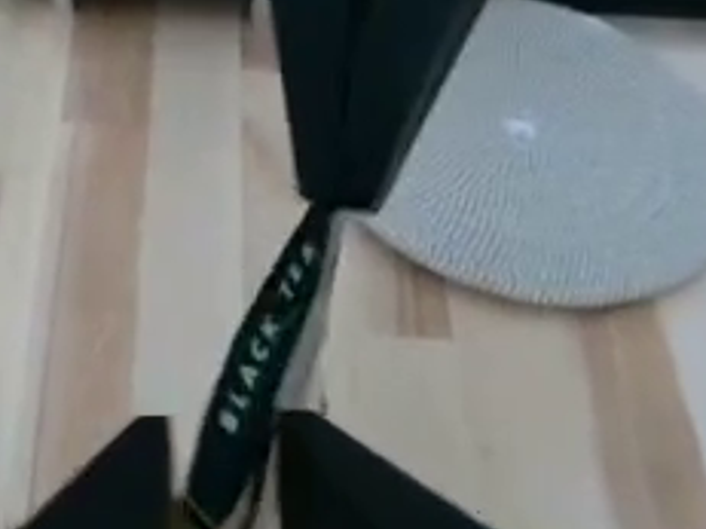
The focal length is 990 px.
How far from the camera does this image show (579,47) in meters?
0.551

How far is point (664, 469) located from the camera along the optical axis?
41.0 cm

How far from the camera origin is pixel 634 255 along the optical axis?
1.535ft

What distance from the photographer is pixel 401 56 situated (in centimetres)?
11.1

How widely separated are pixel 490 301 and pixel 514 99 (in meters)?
0.123

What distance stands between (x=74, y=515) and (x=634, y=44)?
52.7 cm

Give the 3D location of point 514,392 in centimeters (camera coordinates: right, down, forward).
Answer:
(6.2, 5.2, 41.8)

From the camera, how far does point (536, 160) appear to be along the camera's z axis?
492mm

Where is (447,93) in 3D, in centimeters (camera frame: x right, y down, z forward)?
(4.4, -8.4, 51.1)

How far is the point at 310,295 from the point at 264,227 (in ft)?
1.114

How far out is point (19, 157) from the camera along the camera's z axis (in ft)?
1.463

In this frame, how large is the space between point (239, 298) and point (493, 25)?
22.3 cm

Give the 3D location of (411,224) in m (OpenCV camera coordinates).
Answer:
(0.023, -0.017, 0.453)

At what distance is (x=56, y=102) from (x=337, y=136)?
39.3cm

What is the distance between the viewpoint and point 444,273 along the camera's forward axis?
44.2cm

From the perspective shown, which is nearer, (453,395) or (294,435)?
(294,435)

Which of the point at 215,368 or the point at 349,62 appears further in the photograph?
the point at 215,368

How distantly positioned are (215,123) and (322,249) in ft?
1.250

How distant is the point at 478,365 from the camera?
1.389 ft

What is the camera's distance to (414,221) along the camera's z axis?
455mm
